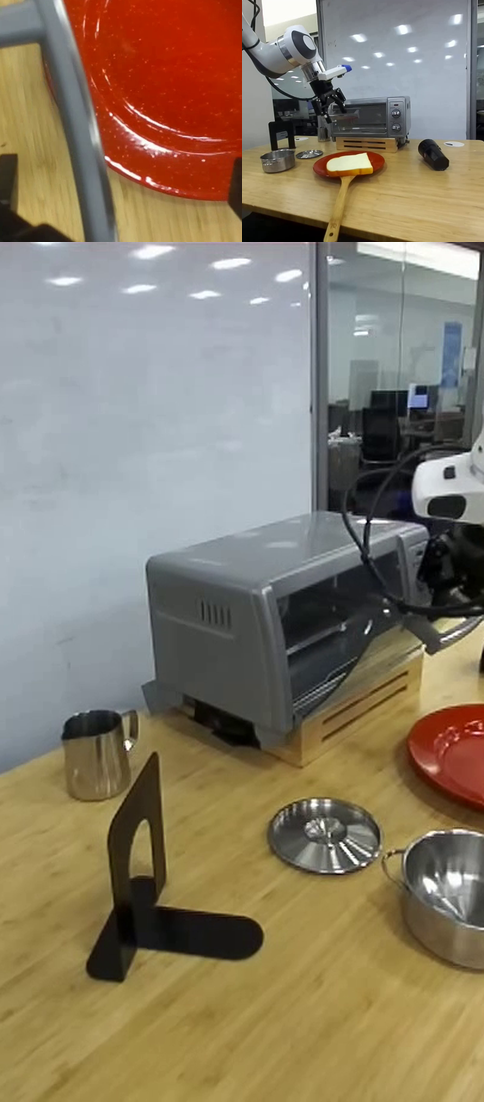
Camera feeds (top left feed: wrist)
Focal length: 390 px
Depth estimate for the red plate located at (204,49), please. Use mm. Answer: 318 mm
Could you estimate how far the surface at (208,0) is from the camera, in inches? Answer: 12.4 in
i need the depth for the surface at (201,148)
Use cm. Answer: 32.2 cm
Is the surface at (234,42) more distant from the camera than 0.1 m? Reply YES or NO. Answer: YES
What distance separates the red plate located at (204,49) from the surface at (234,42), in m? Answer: 0.022 m
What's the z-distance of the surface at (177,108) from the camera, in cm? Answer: 32.5 cm
